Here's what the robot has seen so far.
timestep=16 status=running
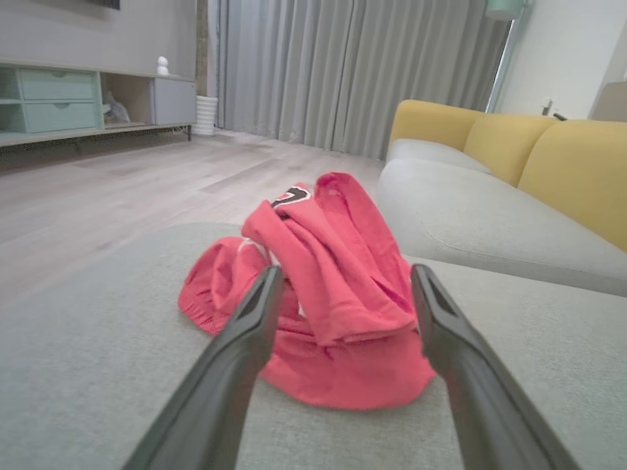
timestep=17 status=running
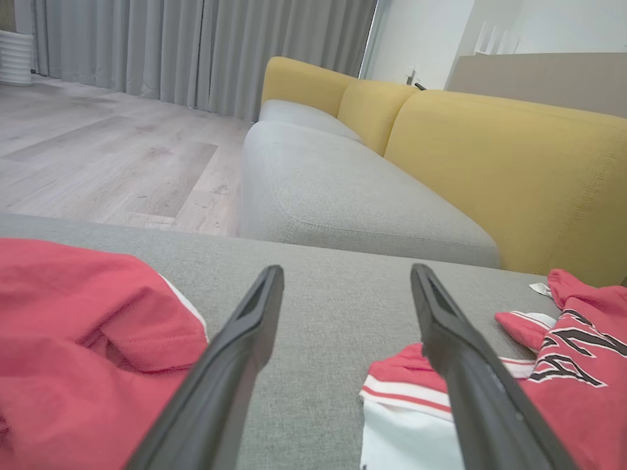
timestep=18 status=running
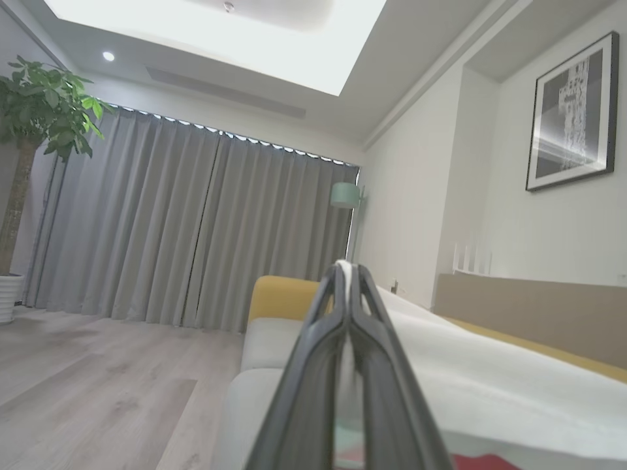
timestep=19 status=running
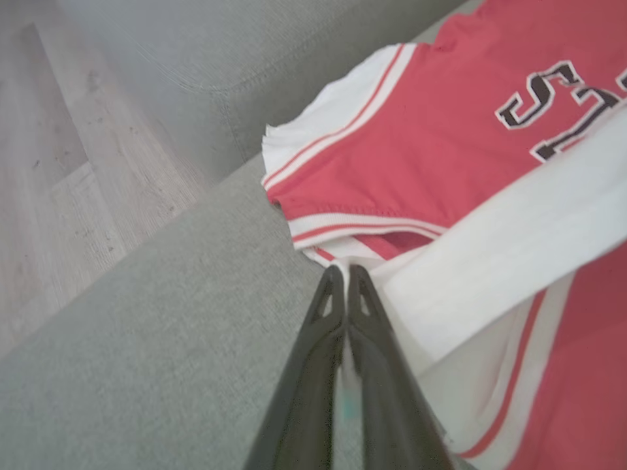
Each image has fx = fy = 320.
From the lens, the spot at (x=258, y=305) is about 18 cm away.
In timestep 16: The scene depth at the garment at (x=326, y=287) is 20 cm.
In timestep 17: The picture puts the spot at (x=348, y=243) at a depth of 59 cm.
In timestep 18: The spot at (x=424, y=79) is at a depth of 231 cm.
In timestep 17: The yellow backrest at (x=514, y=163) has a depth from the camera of 78 cm.
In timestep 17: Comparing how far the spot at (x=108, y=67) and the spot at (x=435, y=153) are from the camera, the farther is the spot at (x=108, y=67).
